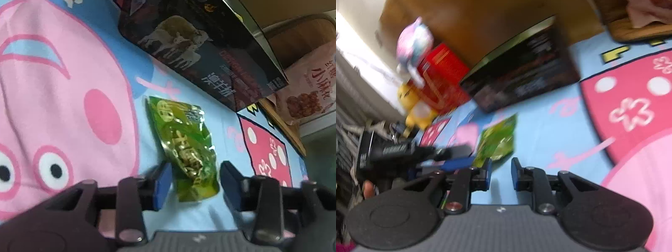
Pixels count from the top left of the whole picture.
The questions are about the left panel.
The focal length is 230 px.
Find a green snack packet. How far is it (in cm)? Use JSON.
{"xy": [186, 145], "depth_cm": 16.3}
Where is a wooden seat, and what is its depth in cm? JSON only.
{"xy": [302, 36], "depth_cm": 43.3}
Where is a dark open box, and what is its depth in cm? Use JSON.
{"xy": [203, 49], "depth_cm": 20.5}
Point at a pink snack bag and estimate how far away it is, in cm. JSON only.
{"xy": [321, 83], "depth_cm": 43.2}
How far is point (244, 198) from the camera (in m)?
0.10
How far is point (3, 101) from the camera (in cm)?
8.2
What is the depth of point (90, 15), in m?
0.15
